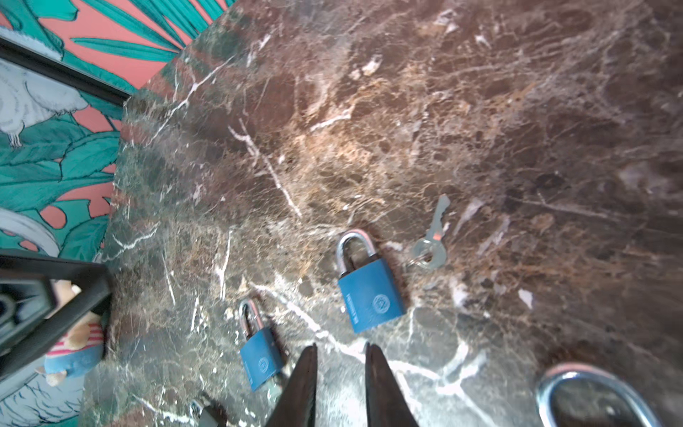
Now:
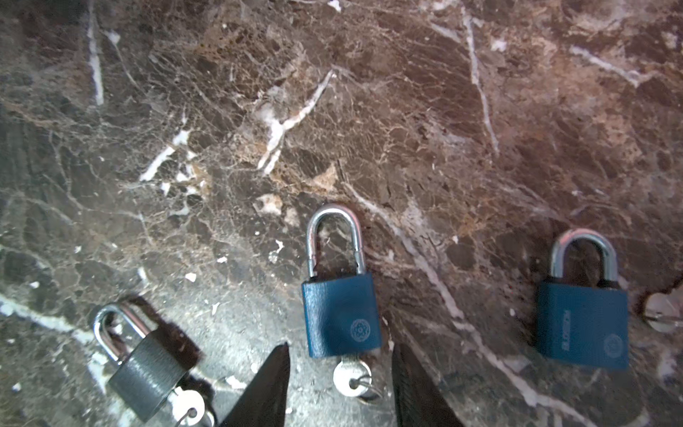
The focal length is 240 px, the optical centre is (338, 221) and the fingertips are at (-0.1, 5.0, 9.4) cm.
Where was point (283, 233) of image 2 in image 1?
[236, 325]
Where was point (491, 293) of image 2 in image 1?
[328, 303]
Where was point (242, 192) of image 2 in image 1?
[219, 314]
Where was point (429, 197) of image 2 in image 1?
[281, 264]
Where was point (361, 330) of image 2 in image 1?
[263, 364]
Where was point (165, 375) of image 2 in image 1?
out of view
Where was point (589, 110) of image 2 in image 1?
[332, 153]
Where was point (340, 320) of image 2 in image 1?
[254, 362]
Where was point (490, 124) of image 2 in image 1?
[292, 202]
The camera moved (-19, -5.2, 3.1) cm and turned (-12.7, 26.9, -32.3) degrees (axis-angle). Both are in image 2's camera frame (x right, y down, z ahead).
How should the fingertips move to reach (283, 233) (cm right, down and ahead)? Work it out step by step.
In image 1: (236, 325)
Lens distortion: small
Without the rotation = (236, 325) rotated by (12.7, -26.9, 32.3) degrees = (20, 164)
Shift in x = 20 - 283 = -263 px
Pixels from centre = 20 - 338 = -318 px
Depth = (focal length * move right - pixels from centre * move ahead) / shift = (240 * (-19) - (-318) * 3.1) / (-263) = (-4560 - (-985.8)) / (-263) = -3574.2 / (-263) = 13.6 cm
Right of the camera = (x - centre x) * depth / focal length = (283 - 338) * 13.6 / 240 = -3.1 cm
Down from the camera = (y - centre y) * depth / focal length = (233 - 221) * 13.6 / 240 = 0.7 cm
From the fingertips = (right, down, depth) - fingertips = (-3.1, 0.7, 13.6) - (-0.1, 5.0, 9.4) = (-3.0, -4.3, 4.2) cm
Between the fingers? no
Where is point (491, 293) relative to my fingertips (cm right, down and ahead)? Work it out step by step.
In image 1: (328, 303)
Lens distortion: small
Without the rotation = (328, 303) rotated by (12.7, -26.9, 32.3) degrees = (177, 204)
Shift in x = 177 - 491 = -314 px
Pixels from centre = 177 - 338 = -161 px
Depth = (focal length * move right - pixels from centre * move ahead) / shift = (240 * (-19) - (-161) * 3.1) / (-314) = (-4560 - (-499.1)) / (-314) = -4060.9 / (-314) = 12.9 cm
Right of the camera ~ 8.3 cm
Down from the camera ~ 3.6 cm
From the fingertips = (right, down, depth) - fingertips = (8.3, 3.6, 12.9) - (-0.1, 5.0, 9.4) = (8.4, -1.4, 3.5) cm
Between the fingers? no
